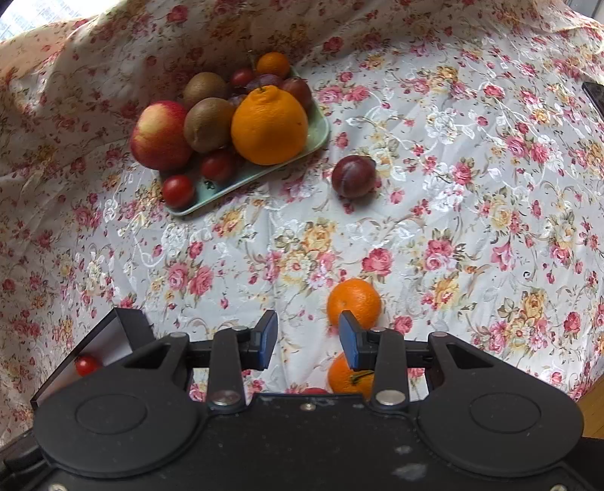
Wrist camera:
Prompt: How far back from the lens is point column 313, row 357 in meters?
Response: About 0.215 m

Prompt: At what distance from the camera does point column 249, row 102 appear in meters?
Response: About 0.204 m

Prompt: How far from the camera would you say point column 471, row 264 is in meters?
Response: About 0.207 m

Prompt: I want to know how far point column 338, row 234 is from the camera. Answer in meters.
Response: About 0.234 m

